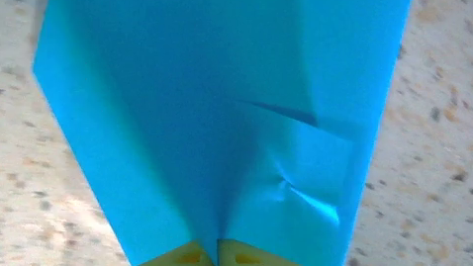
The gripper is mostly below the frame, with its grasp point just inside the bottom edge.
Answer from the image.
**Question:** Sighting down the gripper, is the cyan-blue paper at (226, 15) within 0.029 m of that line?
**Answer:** No

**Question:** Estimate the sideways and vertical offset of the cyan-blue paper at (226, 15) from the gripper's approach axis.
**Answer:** 0.002 m right and 0.051 m up

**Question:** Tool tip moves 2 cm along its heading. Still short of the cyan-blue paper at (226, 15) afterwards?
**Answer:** Yes

